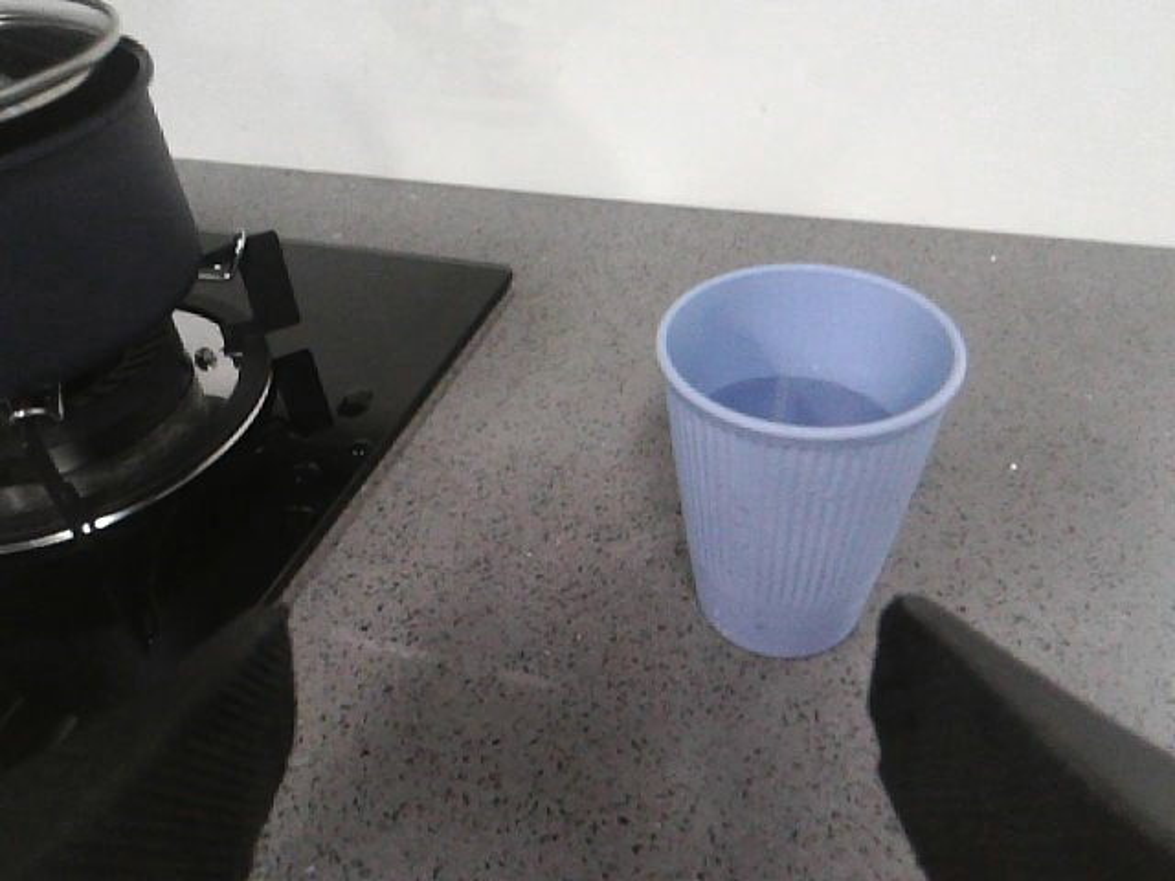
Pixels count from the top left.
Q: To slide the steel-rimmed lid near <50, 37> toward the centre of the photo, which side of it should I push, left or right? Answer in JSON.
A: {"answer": "left"}
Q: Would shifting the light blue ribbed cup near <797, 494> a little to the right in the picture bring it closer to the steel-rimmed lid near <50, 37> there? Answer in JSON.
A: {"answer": "no"}
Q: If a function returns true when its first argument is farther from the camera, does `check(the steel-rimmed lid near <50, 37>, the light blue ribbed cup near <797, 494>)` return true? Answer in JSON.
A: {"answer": "yes"}
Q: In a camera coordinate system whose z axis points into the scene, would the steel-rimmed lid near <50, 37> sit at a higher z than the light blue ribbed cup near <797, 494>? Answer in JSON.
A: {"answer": "yes"}
